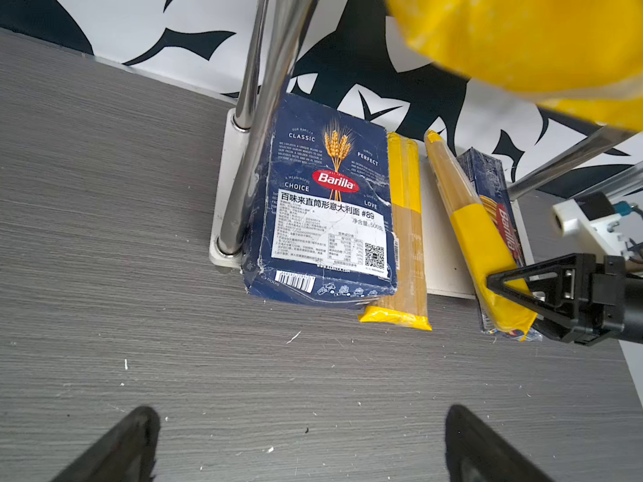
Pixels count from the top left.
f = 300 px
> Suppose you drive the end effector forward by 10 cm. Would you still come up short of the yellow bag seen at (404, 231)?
Yep.
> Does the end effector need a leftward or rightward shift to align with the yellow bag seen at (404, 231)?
Right.
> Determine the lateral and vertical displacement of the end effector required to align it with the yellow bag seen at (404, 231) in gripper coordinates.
13.6 cm right / 5.3 cm down.
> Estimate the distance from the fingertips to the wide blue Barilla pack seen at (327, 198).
Around 22.9 cm.
